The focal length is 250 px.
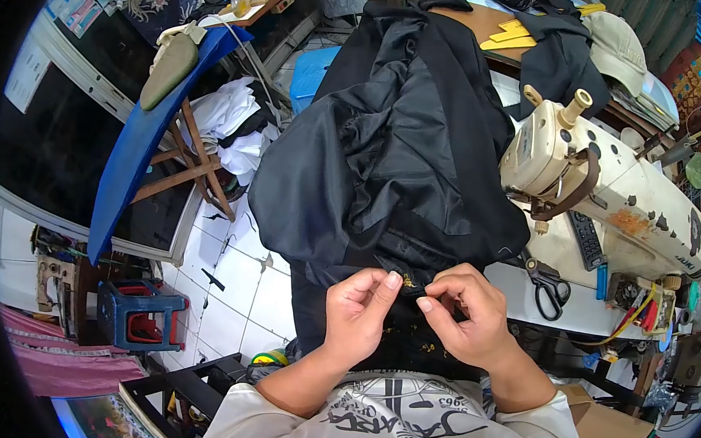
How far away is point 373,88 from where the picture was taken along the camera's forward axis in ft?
1.168

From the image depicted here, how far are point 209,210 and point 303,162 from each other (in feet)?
4.558

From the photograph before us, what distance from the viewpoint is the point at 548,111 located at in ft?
0.498

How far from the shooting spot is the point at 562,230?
0.315 m

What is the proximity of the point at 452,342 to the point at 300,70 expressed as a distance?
3.255ft

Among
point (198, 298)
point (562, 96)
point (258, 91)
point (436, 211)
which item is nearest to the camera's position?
point (436, 211)

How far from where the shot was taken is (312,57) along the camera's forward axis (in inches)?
34.72

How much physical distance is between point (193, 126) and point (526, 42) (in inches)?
41.72

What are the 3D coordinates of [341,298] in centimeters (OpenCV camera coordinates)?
(-1.0, 7.7, 23.8)

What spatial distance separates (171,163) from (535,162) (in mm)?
1639

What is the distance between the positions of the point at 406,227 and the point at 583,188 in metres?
0.183

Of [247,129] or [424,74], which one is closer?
[424,74]

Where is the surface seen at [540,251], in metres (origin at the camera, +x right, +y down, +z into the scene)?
(0.300, 0.056, 0.318)

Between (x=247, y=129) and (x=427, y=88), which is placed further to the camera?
(x=247, y=129)

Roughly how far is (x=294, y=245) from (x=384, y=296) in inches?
4.58

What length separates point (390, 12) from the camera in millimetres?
358

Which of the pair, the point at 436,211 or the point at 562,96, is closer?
the point at 436,211

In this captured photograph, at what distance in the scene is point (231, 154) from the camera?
995 millimetres

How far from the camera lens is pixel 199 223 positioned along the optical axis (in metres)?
1.384

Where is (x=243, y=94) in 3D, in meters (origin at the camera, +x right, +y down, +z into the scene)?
(-0.476, -0.528, 0.928)

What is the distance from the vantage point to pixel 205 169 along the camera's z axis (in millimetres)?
945

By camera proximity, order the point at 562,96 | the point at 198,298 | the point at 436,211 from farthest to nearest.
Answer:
the point at 198,298 > the point at 562,96 > the point at 436,211

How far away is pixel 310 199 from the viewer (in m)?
0.265
